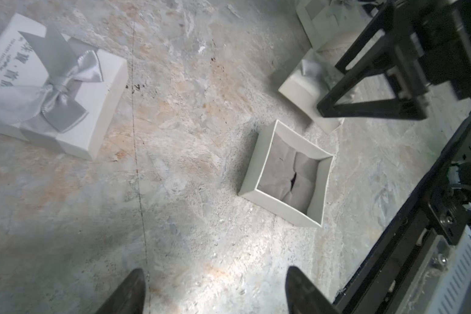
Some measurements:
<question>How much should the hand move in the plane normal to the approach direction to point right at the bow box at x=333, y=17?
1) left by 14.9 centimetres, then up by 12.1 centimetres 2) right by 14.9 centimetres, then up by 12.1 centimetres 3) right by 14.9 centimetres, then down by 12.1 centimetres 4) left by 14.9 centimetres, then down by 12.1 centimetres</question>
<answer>2</answer>
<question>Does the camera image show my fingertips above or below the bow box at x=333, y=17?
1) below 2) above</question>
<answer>1</answer>
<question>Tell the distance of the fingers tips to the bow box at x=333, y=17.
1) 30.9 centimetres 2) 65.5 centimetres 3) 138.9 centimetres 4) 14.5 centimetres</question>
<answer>1</answer>
